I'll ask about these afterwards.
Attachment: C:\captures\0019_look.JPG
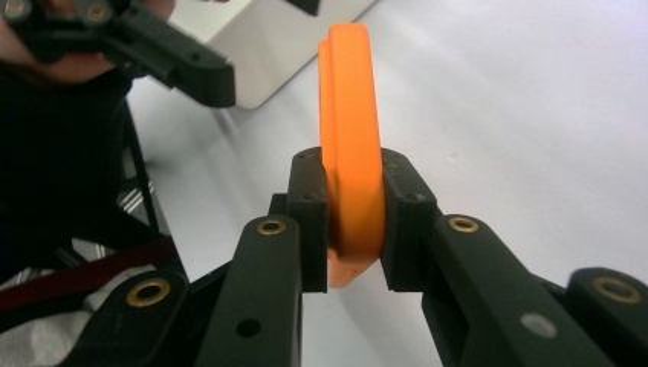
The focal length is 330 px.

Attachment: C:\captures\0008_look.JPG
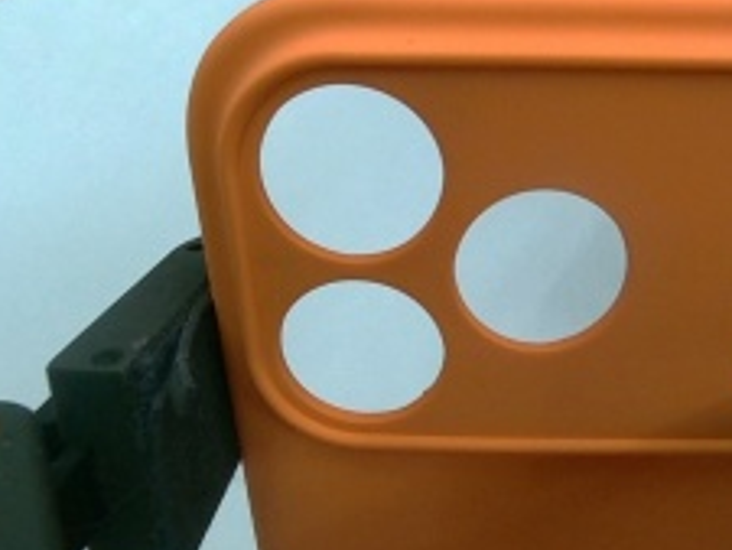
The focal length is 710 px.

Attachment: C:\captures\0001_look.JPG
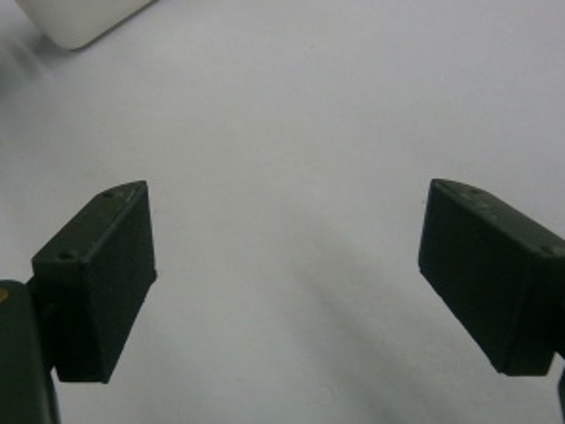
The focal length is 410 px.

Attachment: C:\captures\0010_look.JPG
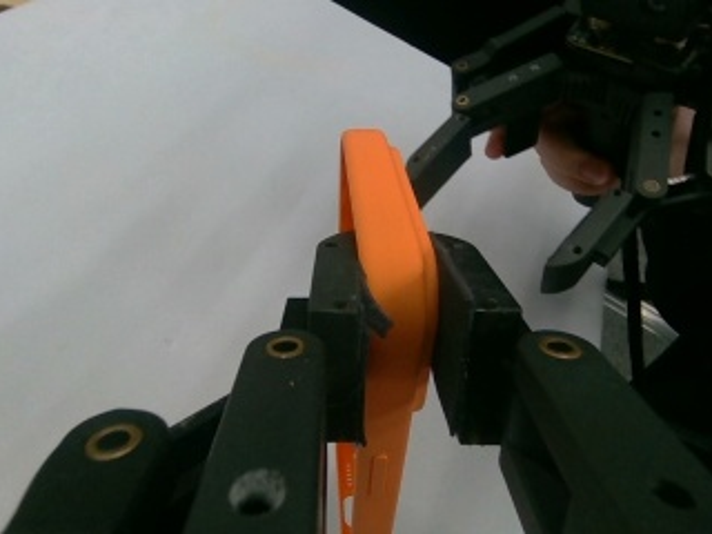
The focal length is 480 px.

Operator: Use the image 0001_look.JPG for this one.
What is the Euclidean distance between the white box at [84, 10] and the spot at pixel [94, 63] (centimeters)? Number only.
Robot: 4.1
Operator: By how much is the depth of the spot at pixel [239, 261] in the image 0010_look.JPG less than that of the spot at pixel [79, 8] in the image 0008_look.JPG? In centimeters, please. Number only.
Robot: 8.3
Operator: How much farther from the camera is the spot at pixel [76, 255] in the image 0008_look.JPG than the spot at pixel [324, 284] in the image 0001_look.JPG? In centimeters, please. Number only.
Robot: 12.5
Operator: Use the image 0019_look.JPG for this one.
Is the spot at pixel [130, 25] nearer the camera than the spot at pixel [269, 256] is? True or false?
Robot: false
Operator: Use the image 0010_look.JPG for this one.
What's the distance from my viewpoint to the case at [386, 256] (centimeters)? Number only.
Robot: 9.5
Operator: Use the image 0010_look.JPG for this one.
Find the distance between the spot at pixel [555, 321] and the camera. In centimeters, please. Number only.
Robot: 34.8
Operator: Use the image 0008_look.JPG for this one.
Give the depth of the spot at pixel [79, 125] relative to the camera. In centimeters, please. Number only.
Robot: 33.2
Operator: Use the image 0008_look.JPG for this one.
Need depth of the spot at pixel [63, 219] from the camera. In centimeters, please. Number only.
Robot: 30.1
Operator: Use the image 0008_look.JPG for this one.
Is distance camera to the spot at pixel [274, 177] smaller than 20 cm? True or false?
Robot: false
